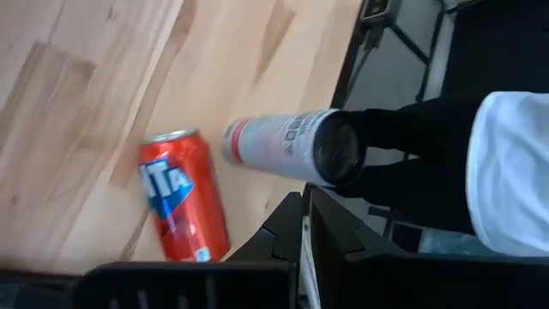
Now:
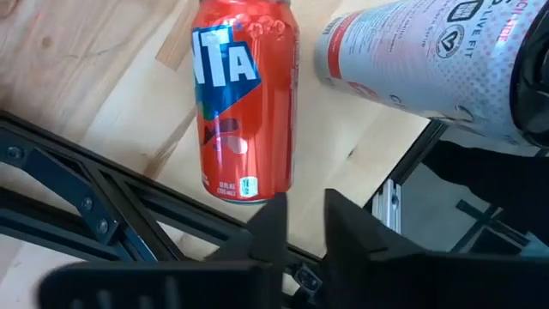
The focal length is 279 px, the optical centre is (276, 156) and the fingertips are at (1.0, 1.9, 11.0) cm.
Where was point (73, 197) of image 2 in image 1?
out of view
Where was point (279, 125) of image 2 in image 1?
[211, 205]
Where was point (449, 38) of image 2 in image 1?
[288, 148]
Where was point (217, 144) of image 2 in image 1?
[174, 233]
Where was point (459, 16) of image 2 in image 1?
[289, 138]
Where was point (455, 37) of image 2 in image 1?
[290, 148]
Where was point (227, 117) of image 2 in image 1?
[177, 213]
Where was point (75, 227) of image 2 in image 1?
out of view
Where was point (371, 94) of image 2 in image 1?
[265, 171]
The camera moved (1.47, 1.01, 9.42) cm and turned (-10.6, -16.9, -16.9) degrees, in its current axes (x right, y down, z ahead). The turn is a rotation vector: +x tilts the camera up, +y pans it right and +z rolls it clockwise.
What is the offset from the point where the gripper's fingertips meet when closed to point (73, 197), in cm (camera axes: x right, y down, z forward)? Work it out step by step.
In image 1: out of view, so can't triangulate
Depth ≈ 17.1 cm
Right of the camera ≈ -12.6 cm
Down from the camera ≈ 2.6 cm
From the fingertips = (right, down, depth) - fingertips = (-12.6, 2.6, 17.1) - (1.0, 1.9, 11.0) = (-13.6, 0.7, 6.1) cm
Between the fingers? no
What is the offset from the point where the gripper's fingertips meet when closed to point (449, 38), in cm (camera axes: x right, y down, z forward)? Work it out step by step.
In image 1: (288, 148)
Lens distortion: small
With the camera's turn undone = (288, 148) rotated by (10.6, 16.9, 16.9) degrees = (384, 111)
Disparity in y = 111 - 38 = 73 px
Pixels from centre = 111 - 156 = -45 px
Depth = (focal length * move down - pixels from centre * move ahead) / disparity = (279 * 1.01 - (-45) * 9.42) / 73 = (281.79 - (-423.9)) / 73 = 705.69 / 73 = 9.7 cm
Right of the camera ≈ 6.1 cm
Down from the camera ≈ -4.2 cm
From the fingertips = (right, down, depth) - fingertips = (6.1, -4.2, 9.7) - (1.0, 1.9, 11.0) = (5.1, -6.1, -1.3) cm
Between the fingers? no
